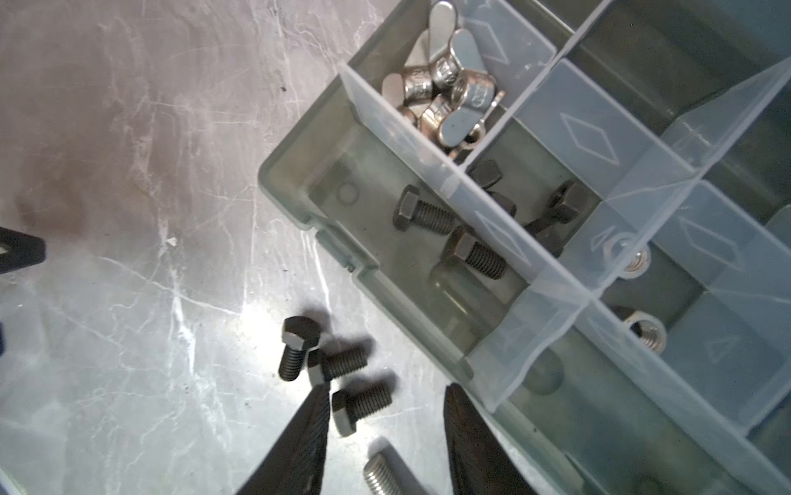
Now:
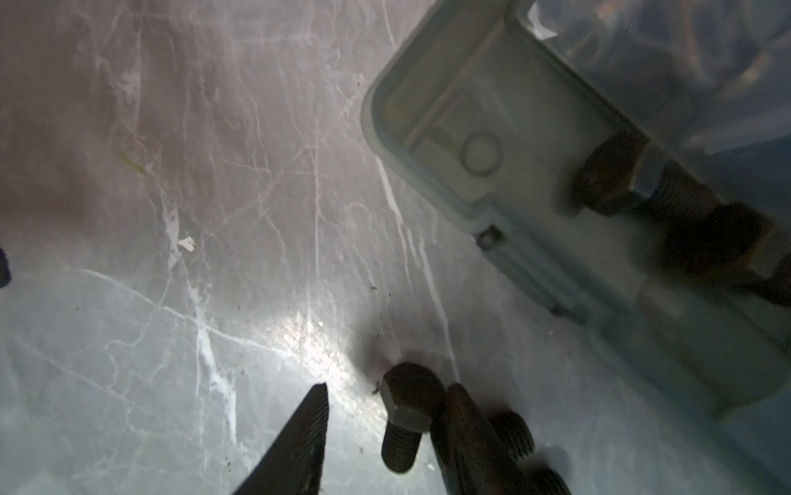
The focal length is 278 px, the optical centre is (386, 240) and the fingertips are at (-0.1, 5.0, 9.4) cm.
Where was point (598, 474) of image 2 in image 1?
[413, 386]
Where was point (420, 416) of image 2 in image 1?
[297, 339]
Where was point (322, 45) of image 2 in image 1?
[262, 128]
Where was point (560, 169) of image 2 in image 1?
[390, 204]
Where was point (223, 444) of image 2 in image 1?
[184, 375]
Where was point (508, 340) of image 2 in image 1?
[362, 303]
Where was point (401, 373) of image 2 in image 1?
[296, 320]
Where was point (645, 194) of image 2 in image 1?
[407, 217]
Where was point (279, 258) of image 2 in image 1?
[229, 252]
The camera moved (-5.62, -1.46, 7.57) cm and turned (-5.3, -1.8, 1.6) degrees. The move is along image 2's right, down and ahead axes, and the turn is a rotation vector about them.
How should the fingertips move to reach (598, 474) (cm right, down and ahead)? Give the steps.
Match in image 1: (413, 386)
Lens distortion: small
Without the rotation = (413, 386) rotated by (5.3, 1.8, -1.6) degrees = (424, 354)
Disparity in x = 424 - 598 = -174 px
Pixels from centre = 424 - 386 = 38 px
Depth = (focal length * move right - pixels from centre * move ahead) / disparity = (278 * (-5.62) - 38 * 7.57) / (-174) = (-1562.36 - 287.66) / (-174) = -1850.02 / (-174) = 10.6 cm
Right of the camera ≈ 8.1 cm
Down from the camera ≈ 8.4 cm
From the fingertips = (right, down, depth) - fingertips = (8.1, 8.4, 10.6) - (-0.1, 5.0, 9.4) = (8.2, 3.4, 1.2) cm
Is that point where the fingertips would close? no
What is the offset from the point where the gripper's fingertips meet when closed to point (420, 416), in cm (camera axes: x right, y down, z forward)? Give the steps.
Match in image 1: (297, 339)
Lens distortion: small
Without the rotation = (297, 339) rotated by (5.3, 1.8, -1.6) degrees = (311, 312)
Disparity in x = 311 - 420 = -109 px
Pixels from centre = 311 - 386 = -75 px
Depth = (focal length * move right - pixels from centre * move ahead) / disparity = (278 * (-5.62) - (-75) * 7.57) / (-109) = (-1562.36 - (-567.75)) / (-109) = -994.61 / (-109) = 9.1 cm
Right of the camera ≈ 1.1 cm
Down from the camera ≈ 5.4 cm
From the fingertips = (right, down, depth) - fingertips = (1.1, 5.4, 9.1) - (-0.1, 5.0, 9.4) = (1.2, 0.4, -0.3) cm
Is that point where the fingertips would close? yes
